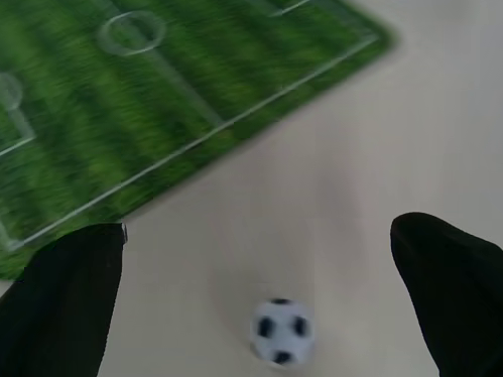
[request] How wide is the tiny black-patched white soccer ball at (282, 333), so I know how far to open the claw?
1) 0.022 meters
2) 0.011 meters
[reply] 1
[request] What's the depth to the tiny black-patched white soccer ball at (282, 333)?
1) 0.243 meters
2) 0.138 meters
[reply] 2
